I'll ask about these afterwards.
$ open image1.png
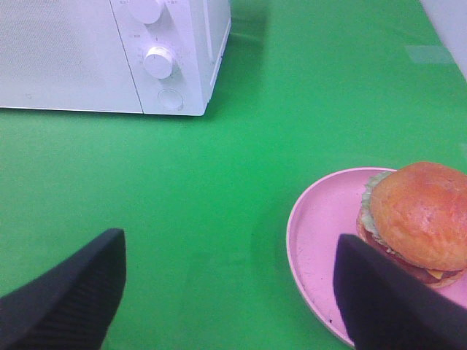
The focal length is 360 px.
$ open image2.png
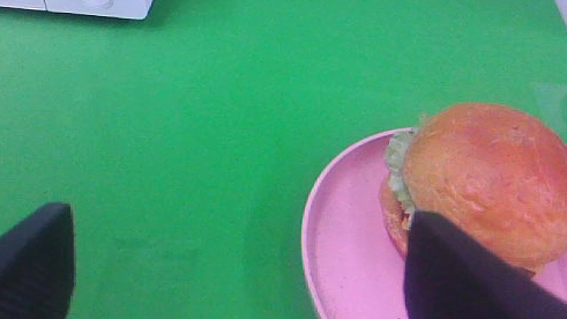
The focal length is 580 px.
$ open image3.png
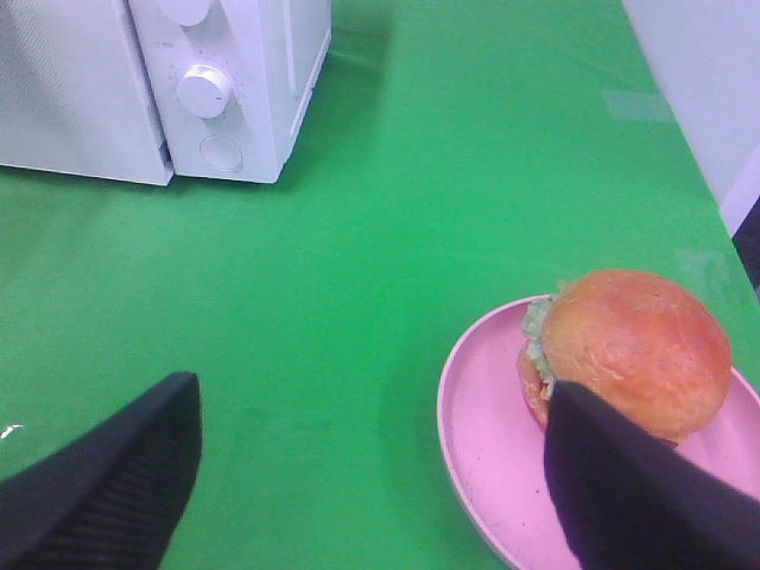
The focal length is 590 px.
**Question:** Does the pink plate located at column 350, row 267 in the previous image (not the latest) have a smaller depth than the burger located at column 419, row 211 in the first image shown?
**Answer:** no

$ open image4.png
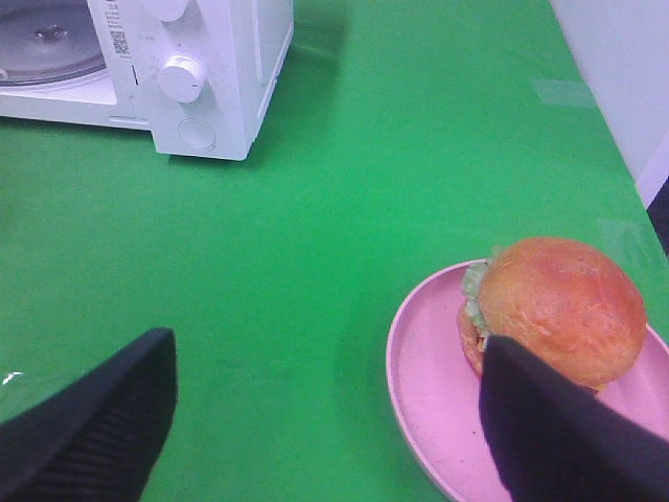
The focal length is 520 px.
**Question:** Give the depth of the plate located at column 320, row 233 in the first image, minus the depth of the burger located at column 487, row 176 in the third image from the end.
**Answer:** 8.4 cm

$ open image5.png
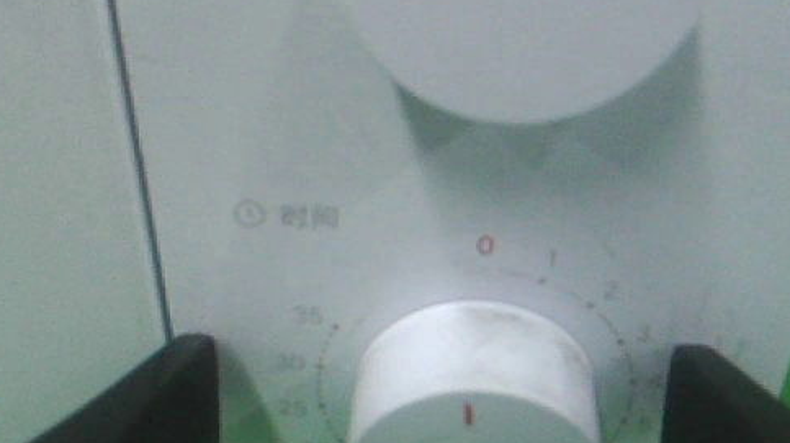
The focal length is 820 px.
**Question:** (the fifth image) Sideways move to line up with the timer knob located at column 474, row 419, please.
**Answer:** 0.3 cm to the right

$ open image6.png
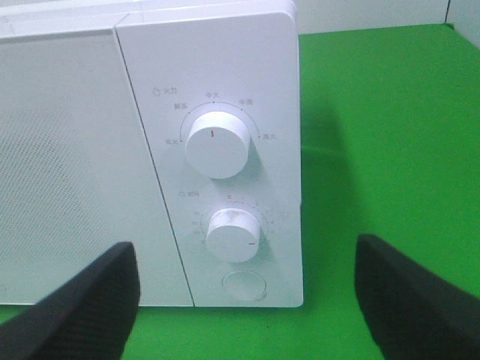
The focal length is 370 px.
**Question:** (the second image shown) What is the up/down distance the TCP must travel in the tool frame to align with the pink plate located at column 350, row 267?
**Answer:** 16.1 cm down

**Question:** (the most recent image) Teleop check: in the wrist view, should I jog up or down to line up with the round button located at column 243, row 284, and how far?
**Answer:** 12.4 cm down

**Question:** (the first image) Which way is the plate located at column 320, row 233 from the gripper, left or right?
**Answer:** right

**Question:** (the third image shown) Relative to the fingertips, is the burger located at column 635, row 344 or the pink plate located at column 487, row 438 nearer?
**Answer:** the burger

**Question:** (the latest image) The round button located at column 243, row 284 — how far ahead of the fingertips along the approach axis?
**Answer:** 14.7 cm

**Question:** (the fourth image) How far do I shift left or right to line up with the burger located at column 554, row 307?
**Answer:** 13.1 cm to the right

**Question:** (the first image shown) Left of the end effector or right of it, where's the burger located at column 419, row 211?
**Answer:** right

